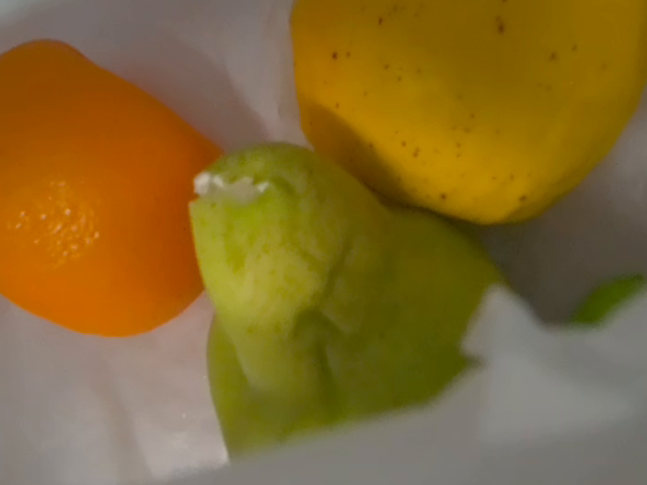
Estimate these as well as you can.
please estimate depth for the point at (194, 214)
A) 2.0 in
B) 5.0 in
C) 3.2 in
B) 5.0 in
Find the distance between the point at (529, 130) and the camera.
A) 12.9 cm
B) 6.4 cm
A) 12.9 cm
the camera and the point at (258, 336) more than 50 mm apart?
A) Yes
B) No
A) Yes
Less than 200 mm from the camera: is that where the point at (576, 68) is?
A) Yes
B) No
A) Yes
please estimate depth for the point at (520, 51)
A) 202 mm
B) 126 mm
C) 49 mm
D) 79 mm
B) 126 mm
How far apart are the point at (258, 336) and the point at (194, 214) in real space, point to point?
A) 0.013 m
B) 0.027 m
B) 0.027 m
